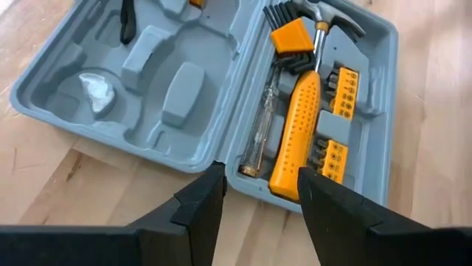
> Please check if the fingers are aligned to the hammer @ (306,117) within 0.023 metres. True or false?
False.
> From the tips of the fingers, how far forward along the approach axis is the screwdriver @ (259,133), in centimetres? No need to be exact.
7 centimetres.
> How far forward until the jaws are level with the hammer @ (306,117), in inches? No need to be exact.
3 inches.
